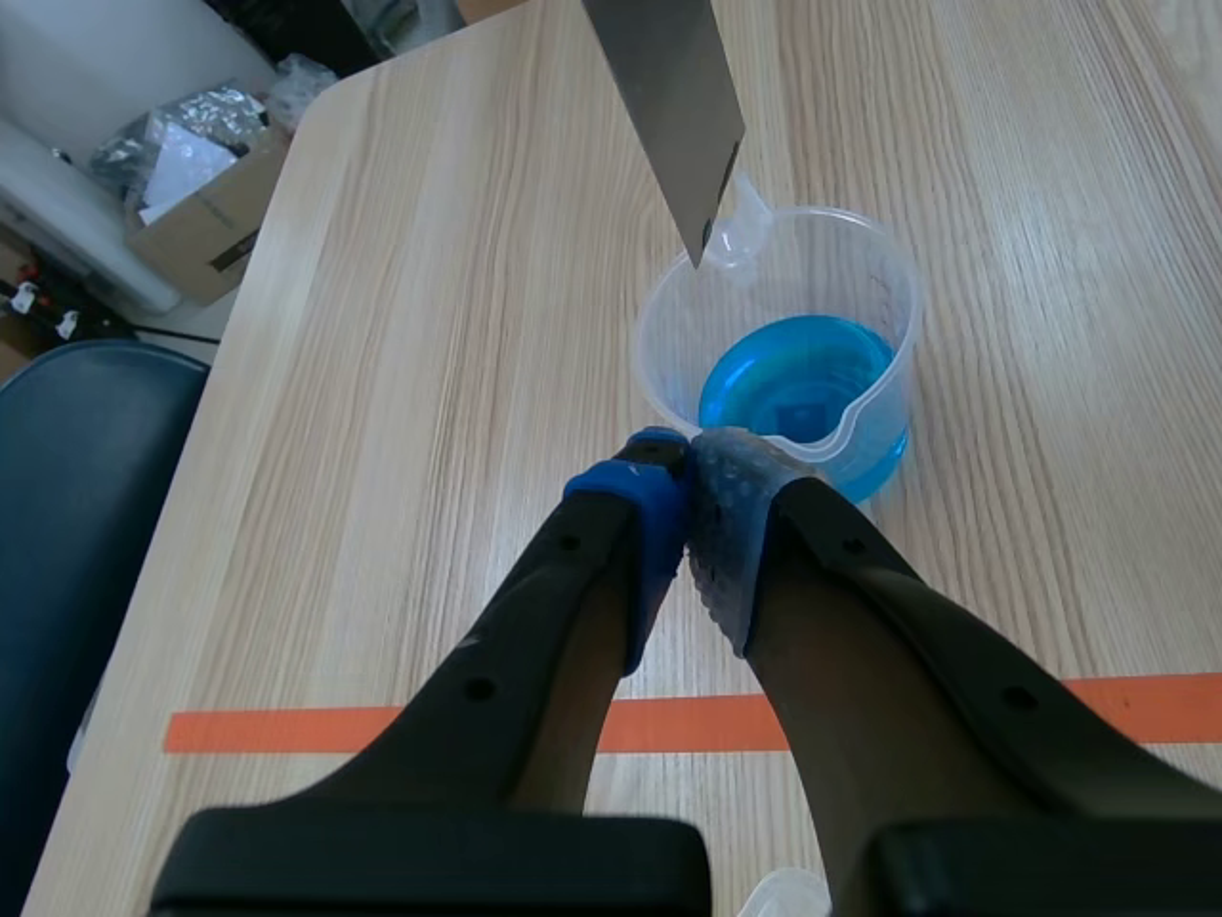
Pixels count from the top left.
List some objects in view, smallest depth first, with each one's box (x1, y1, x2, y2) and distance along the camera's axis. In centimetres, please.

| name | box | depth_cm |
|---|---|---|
| orange tape strip | [164, 674, 1222, 755] | 22.4 |
| clear plastic measuring cup | [634, 172, 924, 502] | 29.8 |
| dark blue chair | [0, 340, 208, 917] | 48.1 |
| cardboard box | [0, 311, 50, 384] | 176.9 |
| cardboard box | [0, 225, 32, 287] | 192.7 |
| clear plastic object | [90, 84, 267, 201] | 193.8 |
| cardboard box | [126, 128, 288, 304] | 197.0 |
| clear plastic object | [267, 53, 338, 132] | 202.7 |

